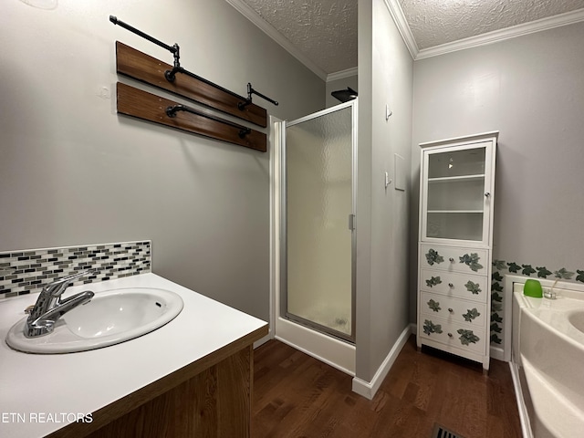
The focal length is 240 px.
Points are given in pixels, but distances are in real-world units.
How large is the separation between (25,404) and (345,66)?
2968 mm

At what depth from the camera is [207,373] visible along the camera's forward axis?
23.9 inches

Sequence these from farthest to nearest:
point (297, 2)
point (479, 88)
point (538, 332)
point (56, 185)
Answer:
1. point (479, 88)
2. point (297, 2)
3. point (538, 332)
4. point (56, 185)

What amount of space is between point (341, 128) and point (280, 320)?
5.54 feet

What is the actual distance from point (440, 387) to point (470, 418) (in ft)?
0.80

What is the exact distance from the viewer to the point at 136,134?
1227 mm

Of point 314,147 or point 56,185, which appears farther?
point 314,147

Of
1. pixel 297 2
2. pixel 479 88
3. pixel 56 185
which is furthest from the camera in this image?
pixel 479 88

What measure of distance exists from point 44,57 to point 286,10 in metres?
1.53

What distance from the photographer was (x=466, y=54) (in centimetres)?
204

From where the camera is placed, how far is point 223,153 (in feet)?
5.42

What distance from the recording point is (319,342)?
1884mm

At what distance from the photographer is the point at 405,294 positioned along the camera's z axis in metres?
2.22

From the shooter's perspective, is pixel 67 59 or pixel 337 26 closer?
pixel 67 59

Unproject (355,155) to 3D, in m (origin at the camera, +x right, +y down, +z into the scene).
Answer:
(0.44, -0.44, 1.68)

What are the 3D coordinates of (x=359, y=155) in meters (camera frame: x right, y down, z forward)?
(0.42, -0.39, 1.50)

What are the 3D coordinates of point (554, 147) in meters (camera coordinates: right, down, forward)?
(1.91, -0.52, 1.75)

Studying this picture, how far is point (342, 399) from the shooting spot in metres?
1.48

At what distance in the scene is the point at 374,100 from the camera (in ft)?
4.75

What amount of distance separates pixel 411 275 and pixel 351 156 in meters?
1.37

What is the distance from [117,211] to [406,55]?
2447 millimetres

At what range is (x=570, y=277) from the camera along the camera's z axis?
67.0 inches

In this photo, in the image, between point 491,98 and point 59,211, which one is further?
point 491,98
